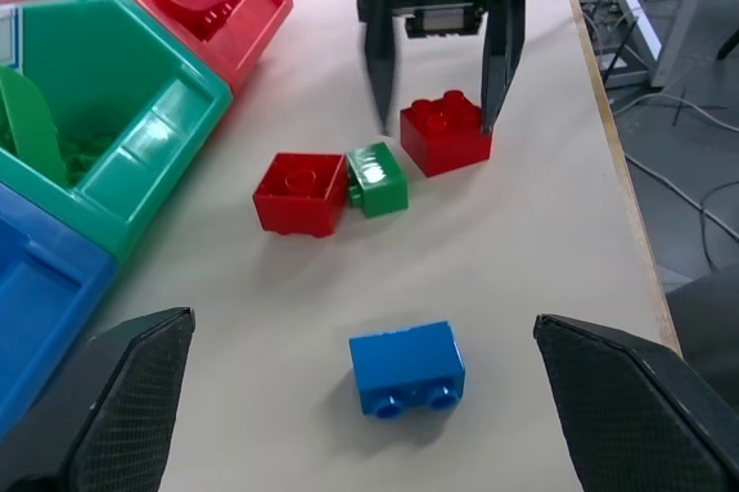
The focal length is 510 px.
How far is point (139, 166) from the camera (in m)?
0.207
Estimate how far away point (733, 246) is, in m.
1.027
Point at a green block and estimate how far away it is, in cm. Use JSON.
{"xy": [377, 192], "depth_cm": 21.1}
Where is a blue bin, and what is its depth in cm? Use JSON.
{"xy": [12, 283], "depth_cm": 15.8}
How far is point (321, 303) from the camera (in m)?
0.193
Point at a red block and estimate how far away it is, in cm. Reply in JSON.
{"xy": [440, 131], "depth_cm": 22.3}
